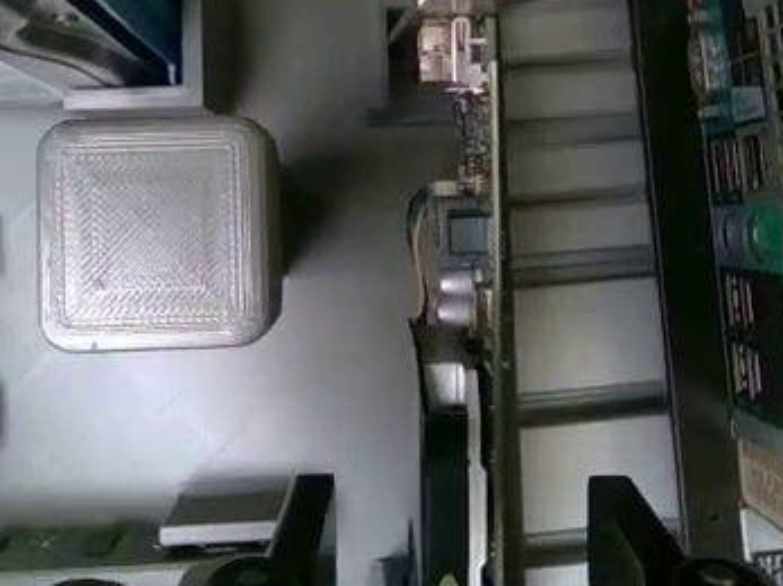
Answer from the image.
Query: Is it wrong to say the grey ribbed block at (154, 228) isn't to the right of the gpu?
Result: no
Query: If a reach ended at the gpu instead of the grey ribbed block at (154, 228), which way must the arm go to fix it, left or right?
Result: left
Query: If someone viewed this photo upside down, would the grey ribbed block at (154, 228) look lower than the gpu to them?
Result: yes
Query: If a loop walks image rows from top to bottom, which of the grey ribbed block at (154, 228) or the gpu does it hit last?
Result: the gpu
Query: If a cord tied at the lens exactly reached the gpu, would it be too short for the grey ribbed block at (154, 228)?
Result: no
